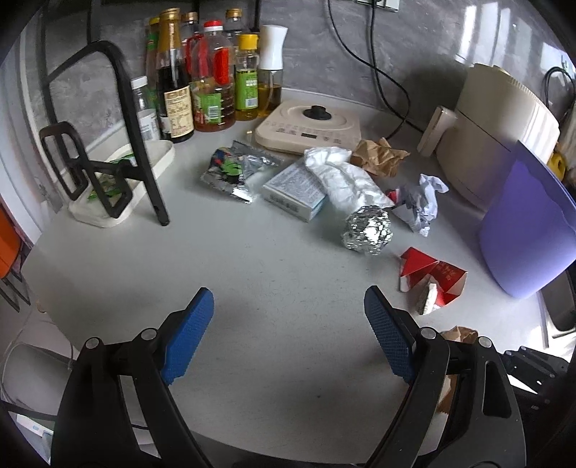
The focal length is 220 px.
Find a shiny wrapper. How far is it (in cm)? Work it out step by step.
Position in the image: (367, 233)
Edge pixels: (362, 252), (375, 205)
Apparent size = sqrt((375 - 362)^2 + (252 - 205)^2) = 49 px
Real size ≈ 4.7 cm
Depth = focal length * real size / apparent size = 220 * 4.7 / 49 = 21.1 cm
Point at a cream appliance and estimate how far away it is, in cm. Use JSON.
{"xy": [297, 125], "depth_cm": 34.7}
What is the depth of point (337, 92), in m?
0.427
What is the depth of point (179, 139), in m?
0.336
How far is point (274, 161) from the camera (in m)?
0.283
